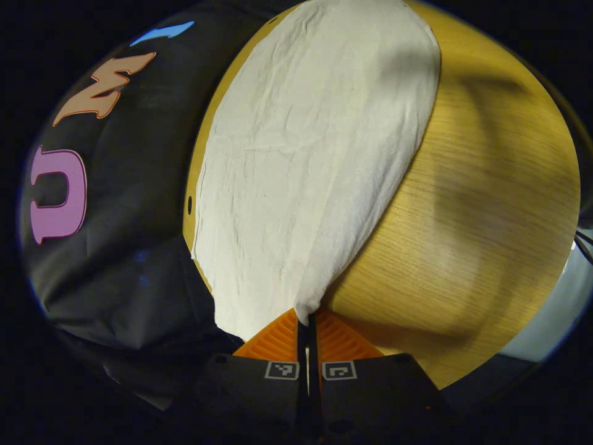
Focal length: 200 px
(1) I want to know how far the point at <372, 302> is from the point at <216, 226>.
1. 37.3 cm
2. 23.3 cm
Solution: 2. 23.3 cm
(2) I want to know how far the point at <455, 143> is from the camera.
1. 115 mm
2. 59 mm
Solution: 2. 59 mm
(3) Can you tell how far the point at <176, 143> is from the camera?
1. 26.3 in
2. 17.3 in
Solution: 2. 17.3 in
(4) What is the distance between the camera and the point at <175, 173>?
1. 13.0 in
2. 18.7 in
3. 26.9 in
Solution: 2. 18.7 in
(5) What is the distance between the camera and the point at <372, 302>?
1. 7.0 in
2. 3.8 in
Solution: 2. 3.8 in
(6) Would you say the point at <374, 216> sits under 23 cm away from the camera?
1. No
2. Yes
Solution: 2. Yes
